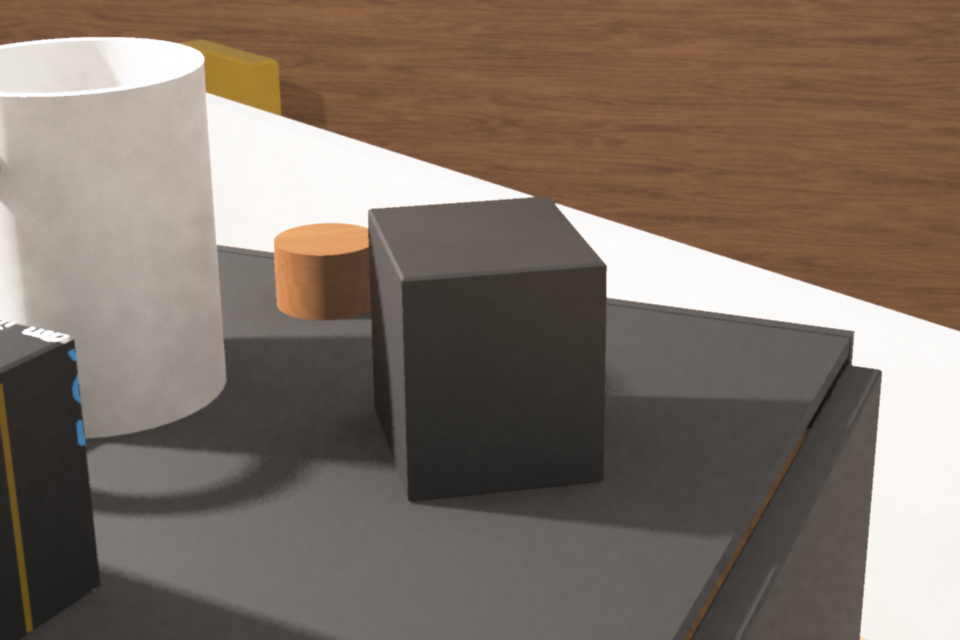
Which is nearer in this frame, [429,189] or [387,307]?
[387,307]

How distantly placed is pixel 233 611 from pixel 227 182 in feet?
3.057

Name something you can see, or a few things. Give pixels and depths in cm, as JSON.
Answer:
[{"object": "cylinder", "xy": [323, 271], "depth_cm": 55.9}]

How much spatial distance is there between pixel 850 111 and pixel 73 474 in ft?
7.260

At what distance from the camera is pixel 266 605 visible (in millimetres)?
391

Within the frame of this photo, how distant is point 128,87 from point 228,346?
11.9 centimetres

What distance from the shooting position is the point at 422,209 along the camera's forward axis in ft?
1.543

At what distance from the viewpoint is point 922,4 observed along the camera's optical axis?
7.855ft

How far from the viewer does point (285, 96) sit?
265.2 centimetres

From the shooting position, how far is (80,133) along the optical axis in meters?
0.448

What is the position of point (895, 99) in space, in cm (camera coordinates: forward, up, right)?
(245.1, 32.7, 61.6)

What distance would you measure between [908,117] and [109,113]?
7.061 feet

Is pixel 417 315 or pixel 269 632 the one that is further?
pixel 417 315

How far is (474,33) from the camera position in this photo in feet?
8.364

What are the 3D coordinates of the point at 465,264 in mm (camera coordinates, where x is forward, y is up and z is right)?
(426, 14, -4)

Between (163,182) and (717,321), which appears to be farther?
(717,321)

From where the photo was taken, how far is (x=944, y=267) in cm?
252.5

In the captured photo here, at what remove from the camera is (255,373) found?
20.58 inches
